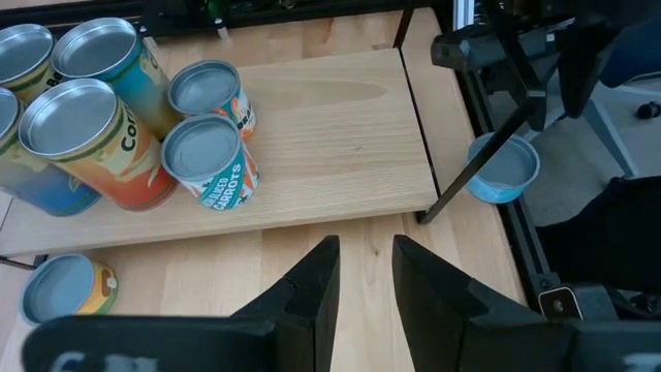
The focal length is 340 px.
Question: Which border of the frame, left or right, lies furthest from the orange can at pixel x=81, y=129?
Answer: right

Question: To keep a tool well away from the grey-topped can at pixel x=208, y=160, on which side of the orange can at pixel x=81, y=129 should it wait, left or right in the image?
Answer: left

Question: If someone crossed the grey-topped can at pixel x=208, y=160 over to the gripper's opposite side, would it move right or left as seen by the camera?
Answer: right

